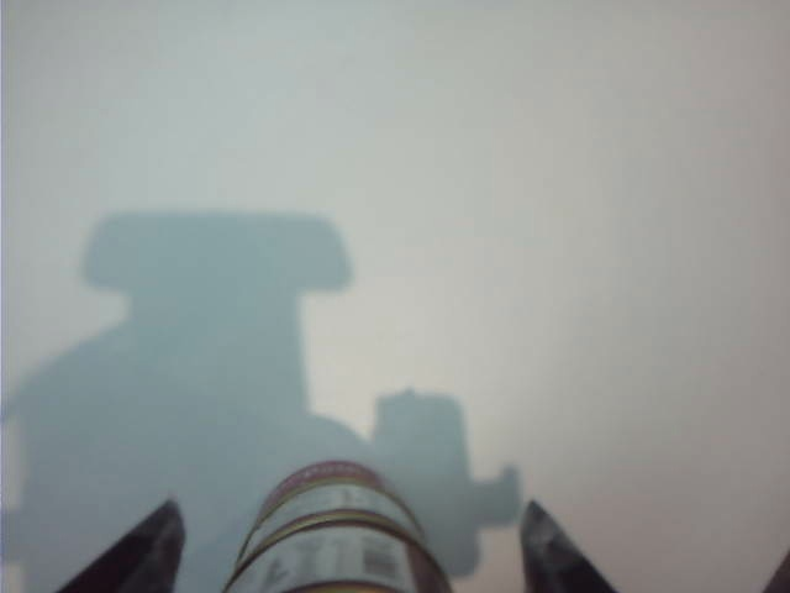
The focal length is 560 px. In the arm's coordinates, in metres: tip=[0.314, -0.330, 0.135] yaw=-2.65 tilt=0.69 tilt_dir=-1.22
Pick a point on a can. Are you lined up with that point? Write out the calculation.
Can: pixel (333, 530)
Where the gripper would land if lowered vertically: (345, 474)
Error right in the picture ≈ -0.003 m
Error up in the picture ≈ -0.008 m
Picture right, in the arm's axes = (cos(yaw), sin(yaw)) = (cos(-2.65), sin(-2.65)) = (-0.882, -0.472)
Picture up, in the arm's axes = (-sin(yaw), cos(yaw)) = (0.472, -0.882)
Move = error right × picture right + error up × picture up = -0.003 × (-0.882, -0.472) + (-0.008) × (0.472, -0.882) = (-0.001, 0.008) m
Goal = tip + move = (0.314, -0.330) + (-0.001, 0.008) = (0.313, -0.322) m
Length of the move = √((-0.001)² + 0.008²) = 0.008 m
Lined up (within 0.02 m)? 0.008 < 0.02, so yes
